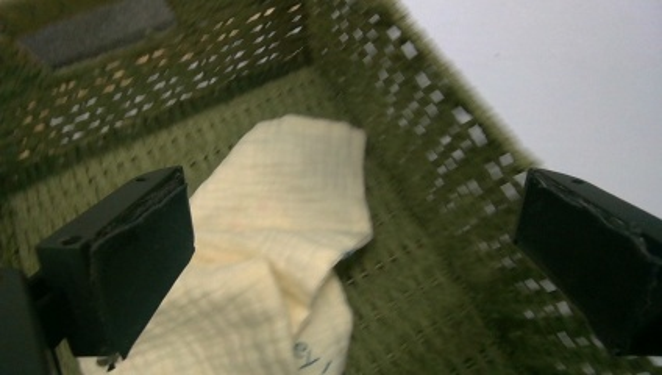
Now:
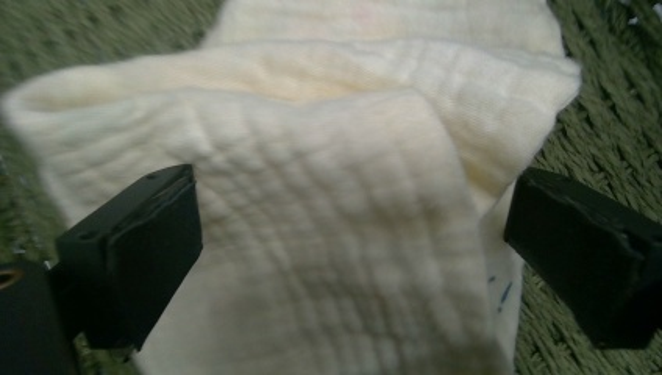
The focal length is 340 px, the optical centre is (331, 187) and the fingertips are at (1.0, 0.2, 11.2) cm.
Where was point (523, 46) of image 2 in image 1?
[352, 220]
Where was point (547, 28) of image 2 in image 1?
[360, 212]
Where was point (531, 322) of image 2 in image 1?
out of view
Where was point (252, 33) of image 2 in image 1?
[199, 219]
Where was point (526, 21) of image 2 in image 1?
[349, 208]
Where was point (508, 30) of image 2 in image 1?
[341, 212]
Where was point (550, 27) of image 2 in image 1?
[362, 212]
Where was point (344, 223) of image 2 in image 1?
[231, 328]
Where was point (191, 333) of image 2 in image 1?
out of view
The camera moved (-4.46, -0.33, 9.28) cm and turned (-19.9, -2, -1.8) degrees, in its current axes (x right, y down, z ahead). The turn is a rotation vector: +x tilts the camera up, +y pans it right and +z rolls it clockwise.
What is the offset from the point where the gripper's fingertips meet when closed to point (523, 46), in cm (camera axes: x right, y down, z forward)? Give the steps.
Match in image 1: (352, 220)
Lens distortion: small
With the camera's turn undone = (352, 220) rotated by (19.9, 2, 1.8) degrees = (366, 101)
Disparity in x = 366 - 523 = -157 px
Pixels from centre = 366 - 331 = 35 px
Depth = (focal length × move right - pixels from centre × move ahead) / disparity = (340 × (-4.46) - 35 × 9.28) / (-157) = (-1516.4 - 324.8) / (-157) = -1841.2 / (-157) = 11.7 cm
Right of the camera = (x - centre x) × depth / focal length = (523 - 331) × 11.7 / 340 = 6.6 cm
Down from the camera = (y - centre y) × depth / focal length = (46 - 187) × 11.7 / 340 = -4.9 cm
Offset = (right, down, depth) - fingertips = (6.6, -4.9, 11.7) - (1.0, 0.2, 11.2) = (5.6, -5.1, 0.5) cm
If I closed now, would that point be between the fingertips? no
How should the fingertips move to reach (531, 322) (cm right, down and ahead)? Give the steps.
Match in image 1: out of view, so can't triangulate
Depth by eye ≈ 12.9 cm
Right of the camera = (x - centre x) × depth / focal length = (531 - 331) × 12.9 / 340 = 7.6 cm
Down from the camera = (y - centre y) × depth / focal length = (322 - 187) × 12.9 / 340 = 5.1 cm
Offset = (right, down, depth) - fingertips = (7.6, 5.1, 12.9) - (1.0, 0.2, 11.2) = (6.6, 4.9, 1.7) cm
If I closed now, would that point be between the fingertips? no
